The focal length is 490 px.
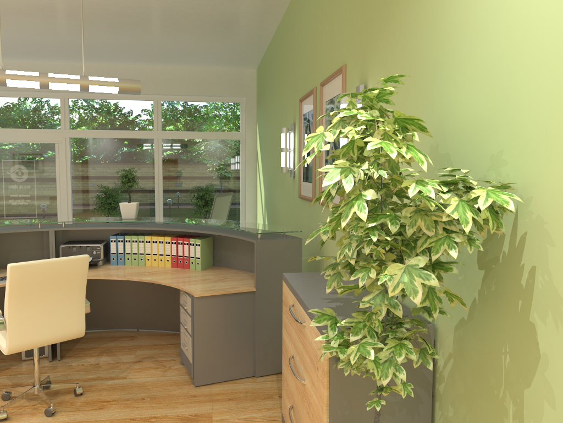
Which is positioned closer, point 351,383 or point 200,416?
point 351,383

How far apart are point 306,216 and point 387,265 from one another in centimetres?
318

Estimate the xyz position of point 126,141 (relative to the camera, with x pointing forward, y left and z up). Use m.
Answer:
(9.06, 2.88, 1.30)

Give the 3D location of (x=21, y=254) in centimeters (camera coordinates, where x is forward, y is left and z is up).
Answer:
(459, 245, -40)

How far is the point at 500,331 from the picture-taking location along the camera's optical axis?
159 cm

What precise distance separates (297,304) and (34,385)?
2.10 m

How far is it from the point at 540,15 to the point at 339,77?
2.14 m

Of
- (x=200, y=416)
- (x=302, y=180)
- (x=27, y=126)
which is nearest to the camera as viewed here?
(x=200, y=416)

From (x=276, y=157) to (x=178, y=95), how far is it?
334cm

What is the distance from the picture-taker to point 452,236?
1.42 metres

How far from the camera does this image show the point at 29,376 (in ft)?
12.5

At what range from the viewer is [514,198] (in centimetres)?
137

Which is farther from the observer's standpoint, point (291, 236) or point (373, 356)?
point (291, 236)

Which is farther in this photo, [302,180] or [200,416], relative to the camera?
[302,180]

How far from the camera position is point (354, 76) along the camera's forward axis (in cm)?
313

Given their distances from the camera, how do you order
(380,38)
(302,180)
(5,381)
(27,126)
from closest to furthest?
(380,38)
(5,381)
(302,180)
(27,126)

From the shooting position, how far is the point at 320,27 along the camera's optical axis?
13.2 feet

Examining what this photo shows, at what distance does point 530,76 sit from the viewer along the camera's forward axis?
56.4 inches

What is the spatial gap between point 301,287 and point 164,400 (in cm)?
151

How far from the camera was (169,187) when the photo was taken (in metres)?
9.24

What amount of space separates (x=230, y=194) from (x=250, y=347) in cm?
382

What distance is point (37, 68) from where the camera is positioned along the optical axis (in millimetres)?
8603

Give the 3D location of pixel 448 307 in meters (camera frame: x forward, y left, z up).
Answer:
(1.93, -0.66, -0.38)
